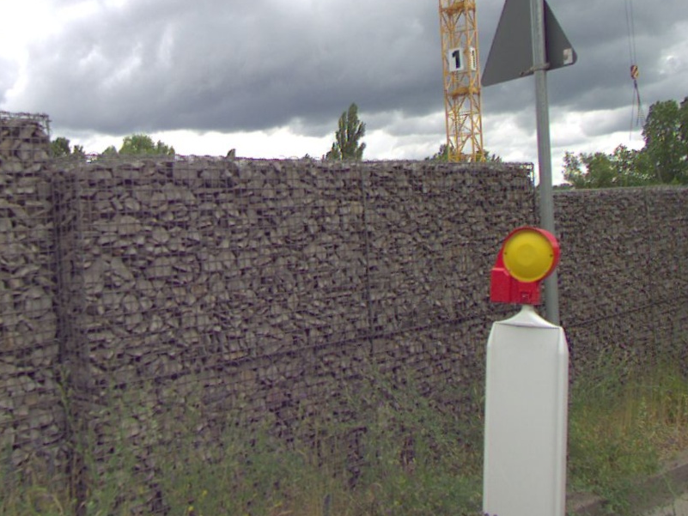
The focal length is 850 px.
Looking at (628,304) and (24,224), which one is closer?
(24,224)

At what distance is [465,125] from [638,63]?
16130 mm

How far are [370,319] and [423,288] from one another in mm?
576

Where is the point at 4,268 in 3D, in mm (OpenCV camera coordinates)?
(-1494, 48, 3582)

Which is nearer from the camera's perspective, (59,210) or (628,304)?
(59,210)

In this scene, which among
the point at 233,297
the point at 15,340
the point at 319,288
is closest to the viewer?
the point at 15,340

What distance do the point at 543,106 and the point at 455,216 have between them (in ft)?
2.83

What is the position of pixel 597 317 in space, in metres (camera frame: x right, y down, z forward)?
(1.99, 0.45, 7.35)

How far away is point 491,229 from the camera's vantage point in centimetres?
618

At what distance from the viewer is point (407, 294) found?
5428 mm

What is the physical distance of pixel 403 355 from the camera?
212 inches

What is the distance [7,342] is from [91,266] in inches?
19.4

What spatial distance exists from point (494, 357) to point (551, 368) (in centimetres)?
36

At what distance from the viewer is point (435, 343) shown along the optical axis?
18.5ft

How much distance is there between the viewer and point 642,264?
808 cm

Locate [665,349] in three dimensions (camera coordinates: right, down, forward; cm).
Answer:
(266, 74, 787)

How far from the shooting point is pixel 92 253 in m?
3.68

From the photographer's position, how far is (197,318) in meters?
4.12

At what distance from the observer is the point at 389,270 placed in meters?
5.35

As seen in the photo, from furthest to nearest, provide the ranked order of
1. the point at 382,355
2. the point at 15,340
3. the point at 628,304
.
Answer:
the point at 628,304 > the point at 382,355 > the point at 15,340

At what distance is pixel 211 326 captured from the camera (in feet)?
13.8

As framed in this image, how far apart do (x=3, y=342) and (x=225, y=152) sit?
58.2 inches

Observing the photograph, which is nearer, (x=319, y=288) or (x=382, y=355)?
(x=319, y=288)
